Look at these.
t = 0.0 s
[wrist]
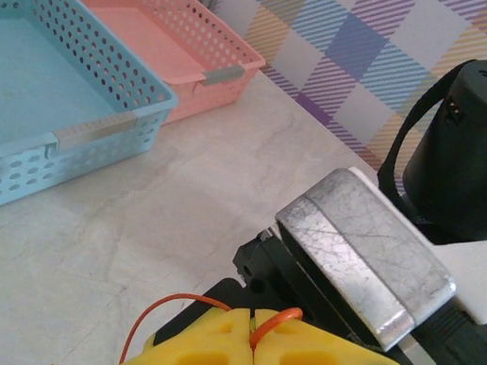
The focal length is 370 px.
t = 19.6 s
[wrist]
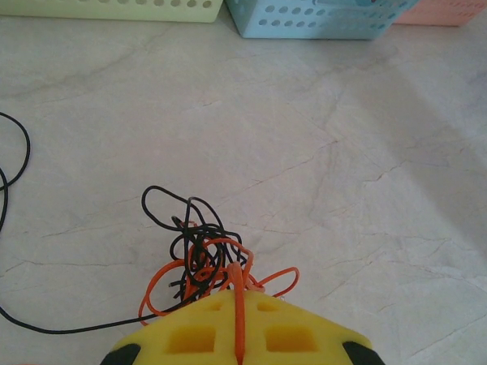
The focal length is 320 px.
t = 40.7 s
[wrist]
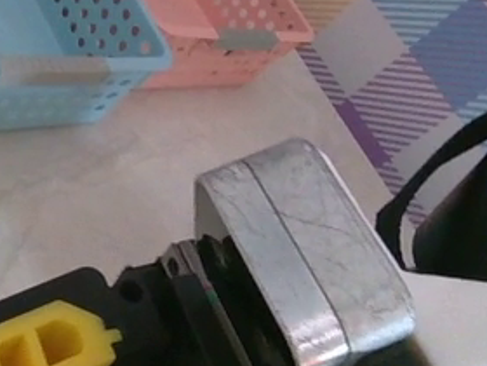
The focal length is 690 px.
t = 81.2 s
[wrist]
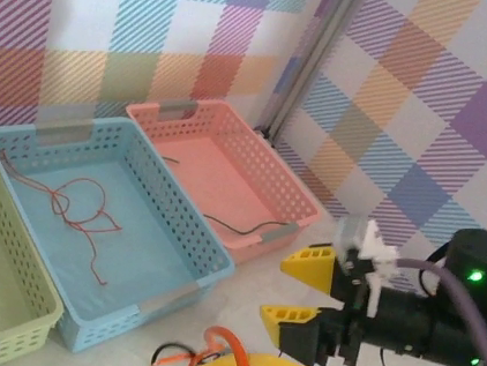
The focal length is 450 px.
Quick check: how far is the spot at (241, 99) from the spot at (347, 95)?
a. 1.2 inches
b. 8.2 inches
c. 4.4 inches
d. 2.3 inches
b.
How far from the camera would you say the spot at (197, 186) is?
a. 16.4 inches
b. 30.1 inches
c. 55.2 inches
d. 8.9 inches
b.
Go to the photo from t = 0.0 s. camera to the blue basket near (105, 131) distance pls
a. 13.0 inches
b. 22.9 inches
a.
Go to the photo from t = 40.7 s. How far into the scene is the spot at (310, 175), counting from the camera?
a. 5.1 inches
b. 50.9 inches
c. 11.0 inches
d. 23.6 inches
a.
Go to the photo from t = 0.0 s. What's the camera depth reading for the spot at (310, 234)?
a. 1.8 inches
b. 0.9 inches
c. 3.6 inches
c.
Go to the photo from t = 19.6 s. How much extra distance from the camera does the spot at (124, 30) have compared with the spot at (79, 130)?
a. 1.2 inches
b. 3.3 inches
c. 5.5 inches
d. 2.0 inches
d.
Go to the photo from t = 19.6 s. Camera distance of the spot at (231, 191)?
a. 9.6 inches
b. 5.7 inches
a.
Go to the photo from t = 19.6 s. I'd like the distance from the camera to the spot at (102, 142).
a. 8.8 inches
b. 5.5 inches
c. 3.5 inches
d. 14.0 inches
a.
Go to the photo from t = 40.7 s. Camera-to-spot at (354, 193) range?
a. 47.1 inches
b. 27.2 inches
b.
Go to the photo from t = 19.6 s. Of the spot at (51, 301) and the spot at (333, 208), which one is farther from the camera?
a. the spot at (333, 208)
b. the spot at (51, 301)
a.
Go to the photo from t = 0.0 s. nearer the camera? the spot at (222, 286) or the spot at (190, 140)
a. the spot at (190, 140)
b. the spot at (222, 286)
b.
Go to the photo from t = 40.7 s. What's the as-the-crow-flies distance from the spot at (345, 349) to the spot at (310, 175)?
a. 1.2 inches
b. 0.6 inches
a.
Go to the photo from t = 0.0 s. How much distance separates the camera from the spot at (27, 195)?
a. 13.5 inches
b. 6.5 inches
a.
